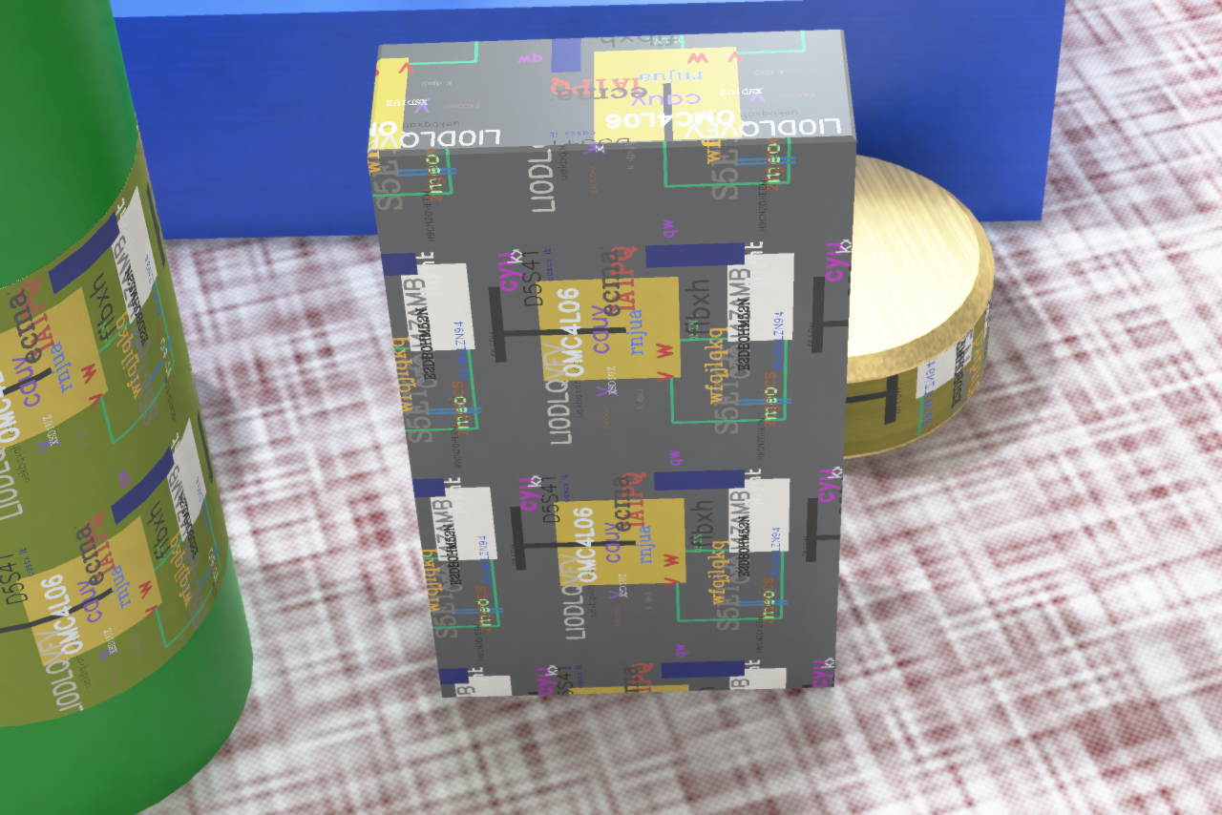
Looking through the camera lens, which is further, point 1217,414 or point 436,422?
point 1217,414

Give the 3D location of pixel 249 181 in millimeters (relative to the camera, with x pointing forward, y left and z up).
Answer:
(667, 97, 61)

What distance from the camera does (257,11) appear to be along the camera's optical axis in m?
0.629

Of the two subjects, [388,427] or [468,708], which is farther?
[388,427]

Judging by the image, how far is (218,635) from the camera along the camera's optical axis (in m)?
0.542

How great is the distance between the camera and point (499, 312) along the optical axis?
480 mm

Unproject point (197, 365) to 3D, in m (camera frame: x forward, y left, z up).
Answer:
(0.646, 0.108, 0.011)

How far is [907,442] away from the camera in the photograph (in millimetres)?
610

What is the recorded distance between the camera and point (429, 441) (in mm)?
505

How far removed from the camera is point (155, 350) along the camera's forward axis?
482mm

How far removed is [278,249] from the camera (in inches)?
26.68

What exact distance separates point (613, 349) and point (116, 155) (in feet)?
0.339

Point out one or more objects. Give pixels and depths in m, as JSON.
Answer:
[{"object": "box", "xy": [621, 352], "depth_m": 0.488}]

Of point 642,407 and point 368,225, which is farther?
point 368,225

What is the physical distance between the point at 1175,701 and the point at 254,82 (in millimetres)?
280

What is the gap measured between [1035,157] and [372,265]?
7.09 inches

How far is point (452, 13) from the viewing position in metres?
0.627

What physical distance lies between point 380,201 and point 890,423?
18.6 centimetres
